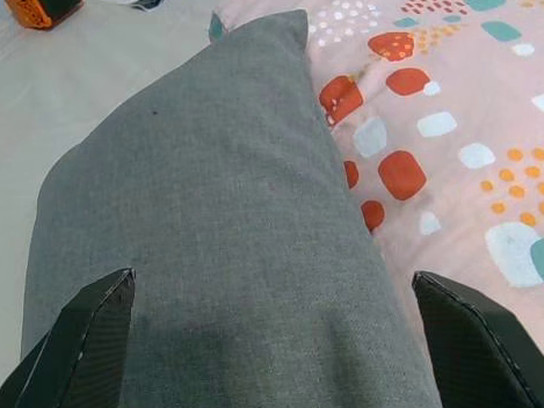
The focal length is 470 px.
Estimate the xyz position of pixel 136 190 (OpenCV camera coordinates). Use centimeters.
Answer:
(-7.3, -0.7, 24.9)

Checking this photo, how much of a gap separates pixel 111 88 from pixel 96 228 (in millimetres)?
376

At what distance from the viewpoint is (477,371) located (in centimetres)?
8.6

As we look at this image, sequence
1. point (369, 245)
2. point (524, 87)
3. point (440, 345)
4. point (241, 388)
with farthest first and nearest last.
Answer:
point (524, 87) > point (369, 245) > point (241, 388) > point (440, 345)

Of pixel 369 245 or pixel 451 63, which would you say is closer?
pixel 369 245

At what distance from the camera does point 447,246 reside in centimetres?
24.6

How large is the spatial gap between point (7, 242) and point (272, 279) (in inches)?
13.21

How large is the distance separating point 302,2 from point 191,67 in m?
0.154

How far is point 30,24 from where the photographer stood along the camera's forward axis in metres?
0.688

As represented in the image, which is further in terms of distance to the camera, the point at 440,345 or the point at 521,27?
the point at 521,27

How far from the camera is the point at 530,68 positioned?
294 millimetres

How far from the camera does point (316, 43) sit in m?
0.368

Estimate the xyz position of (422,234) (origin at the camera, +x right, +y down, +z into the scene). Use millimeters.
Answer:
(80, 16, 256)

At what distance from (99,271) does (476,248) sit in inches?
7.38

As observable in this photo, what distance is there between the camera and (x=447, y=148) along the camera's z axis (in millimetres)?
274

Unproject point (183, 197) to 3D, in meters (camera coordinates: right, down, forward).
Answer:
(-0.044, -0.003, 0.233)

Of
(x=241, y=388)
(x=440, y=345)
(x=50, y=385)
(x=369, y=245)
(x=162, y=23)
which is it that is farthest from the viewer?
(x=162, y=23)

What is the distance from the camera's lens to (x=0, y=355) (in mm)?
347

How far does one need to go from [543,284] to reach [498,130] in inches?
3.64

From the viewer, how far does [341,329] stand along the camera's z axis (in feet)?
0.605

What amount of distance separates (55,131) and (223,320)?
1.420 ft

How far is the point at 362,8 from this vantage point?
375 millimetres

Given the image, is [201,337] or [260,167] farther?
[260,167]
